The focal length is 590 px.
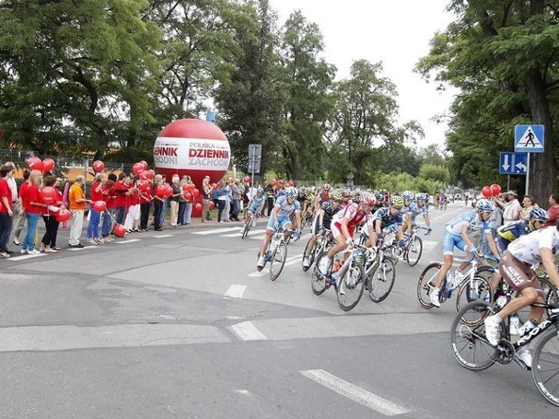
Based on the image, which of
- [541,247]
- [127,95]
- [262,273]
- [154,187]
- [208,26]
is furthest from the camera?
[208,26]

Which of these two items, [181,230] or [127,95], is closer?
[181,230]

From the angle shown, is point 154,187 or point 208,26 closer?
point 154,187

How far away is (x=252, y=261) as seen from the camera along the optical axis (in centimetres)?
1293

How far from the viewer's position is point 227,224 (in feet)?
78.3

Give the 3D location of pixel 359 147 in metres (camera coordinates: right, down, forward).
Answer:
(8.93, -6.88, 65.74)

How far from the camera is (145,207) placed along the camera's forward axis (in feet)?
62.8

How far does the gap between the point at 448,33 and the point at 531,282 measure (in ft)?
66.1

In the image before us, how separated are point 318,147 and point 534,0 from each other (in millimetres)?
38137

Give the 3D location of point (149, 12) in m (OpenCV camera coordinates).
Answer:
(-7.89, -11.96, 35.71)

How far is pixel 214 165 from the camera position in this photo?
2589cm

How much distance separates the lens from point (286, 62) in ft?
177

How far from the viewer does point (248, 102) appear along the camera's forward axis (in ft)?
139

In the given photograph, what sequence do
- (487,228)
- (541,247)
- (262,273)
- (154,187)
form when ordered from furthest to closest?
(154,187), (262,273), (487,228), (541,247)

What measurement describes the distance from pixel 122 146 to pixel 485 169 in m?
19.6

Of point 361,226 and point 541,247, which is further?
point 361,226

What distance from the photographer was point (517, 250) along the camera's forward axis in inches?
226

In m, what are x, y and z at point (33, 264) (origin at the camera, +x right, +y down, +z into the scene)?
(-4.66, 1.05, 11.12)

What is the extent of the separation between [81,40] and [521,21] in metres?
16.0

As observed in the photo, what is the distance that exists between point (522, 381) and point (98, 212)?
11883mm

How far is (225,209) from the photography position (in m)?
25.2

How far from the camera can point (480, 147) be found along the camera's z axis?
30.3 m

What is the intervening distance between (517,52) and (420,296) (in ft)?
34.8
